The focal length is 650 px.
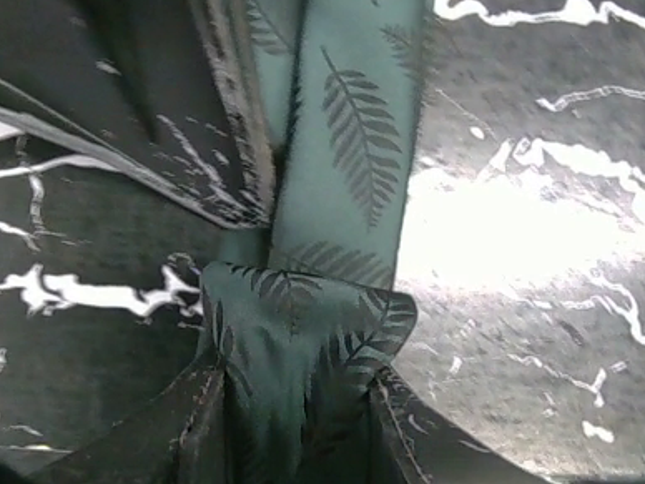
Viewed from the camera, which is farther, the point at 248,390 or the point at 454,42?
the point at 454,42

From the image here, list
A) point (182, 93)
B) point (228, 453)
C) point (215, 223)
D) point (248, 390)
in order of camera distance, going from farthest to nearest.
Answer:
point (215, 223) → point (182, 93) → point (248, 390) → point (228, 453)

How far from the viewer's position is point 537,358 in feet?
0.573

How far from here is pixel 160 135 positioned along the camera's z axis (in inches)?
5.60

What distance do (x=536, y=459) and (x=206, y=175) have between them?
0.378 ft

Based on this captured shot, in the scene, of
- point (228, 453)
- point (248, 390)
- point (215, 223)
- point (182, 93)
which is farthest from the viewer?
point (215, 223)

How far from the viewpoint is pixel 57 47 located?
0.125m

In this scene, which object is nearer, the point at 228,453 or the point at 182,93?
the point at 228,453

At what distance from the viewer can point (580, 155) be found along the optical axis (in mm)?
177

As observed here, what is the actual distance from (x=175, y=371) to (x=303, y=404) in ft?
0.212

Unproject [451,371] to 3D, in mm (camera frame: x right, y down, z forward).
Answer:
(35, 35, 174)

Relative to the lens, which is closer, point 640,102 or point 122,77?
point 122,77

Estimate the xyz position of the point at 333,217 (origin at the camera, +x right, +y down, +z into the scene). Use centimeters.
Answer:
(0.2, -0.6, 15.0)

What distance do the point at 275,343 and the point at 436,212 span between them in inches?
2.91

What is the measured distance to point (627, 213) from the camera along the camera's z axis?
0.580ft

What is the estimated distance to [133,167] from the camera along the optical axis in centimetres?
14.9

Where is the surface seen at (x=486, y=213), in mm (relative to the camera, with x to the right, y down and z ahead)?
(44, -7, 176)

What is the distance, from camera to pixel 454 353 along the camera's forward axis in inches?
6.85

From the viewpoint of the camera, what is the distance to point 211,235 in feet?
0.567

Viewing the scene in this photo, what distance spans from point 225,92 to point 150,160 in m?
0.028

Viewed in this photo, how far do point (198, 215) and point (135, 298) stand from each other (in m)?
0.028

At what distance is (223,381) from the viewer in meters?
0.117
